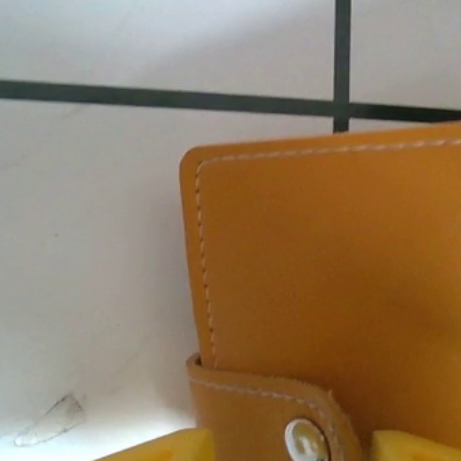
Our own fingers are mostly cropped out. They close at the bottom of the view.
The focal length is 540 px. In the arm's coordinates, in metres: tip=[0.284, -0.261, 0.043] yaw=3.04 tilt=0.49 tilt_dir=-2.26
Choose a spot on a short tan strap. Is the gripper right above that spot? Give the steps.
Short tan strap: pixel (247, 408)
Where the gripper would land: (291, 452)
Offset right in the picture: about -0.007 m
Offset up in the picture: about 0.006 m
Picture right, in the arm's axes = (cos(yaw), sin(yaw)) = (cos(3.04), sin(3.04)) = (-0.995, 0.101)
Picture up, in the arm's axes = (-sin(yaw), cos(yaw)) = (-0.101, -0.995)
Move = offset right * picture right + offset up * picture up = -0.007 * (-0.995, 0.101) + 0.006 * (-0.101, -0.995) = (0.006, -0.007) m
Target = tip + move = (0.284, -0.261) + (0.006, -0.007) = (0.290, -0.268) m
Length of the move = sqrt(0.006^2 + (-0.007)^2) = 0.009 m
Lined up (within 0.02 m)? 0.009 < 0.02, so yes
